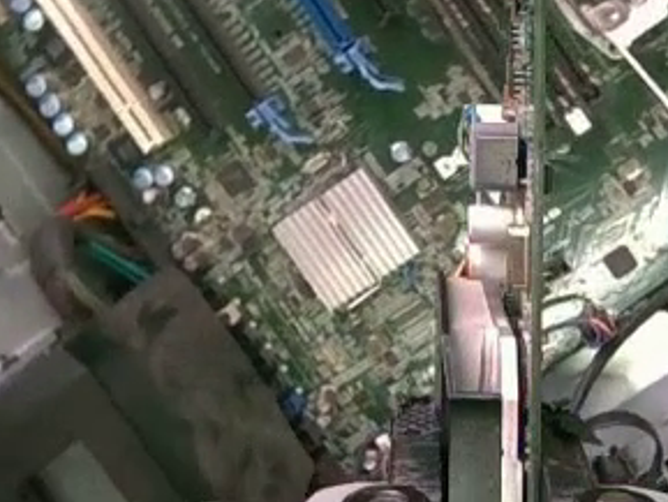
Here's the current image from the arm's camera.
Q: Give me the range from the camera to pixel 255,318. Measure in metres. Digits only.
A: 0.383
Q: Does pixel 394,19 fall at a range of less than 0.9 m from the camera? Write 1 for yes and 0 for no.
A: 1
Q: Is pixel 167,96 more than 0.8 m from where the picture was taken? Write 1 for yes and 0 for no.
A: 0
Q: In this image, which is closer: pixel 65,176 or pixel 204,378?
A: pixel 204,378
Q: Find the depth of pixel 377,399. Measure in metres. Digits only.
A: 0.386
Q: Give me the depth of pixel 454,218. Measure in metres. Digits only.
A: 0.362
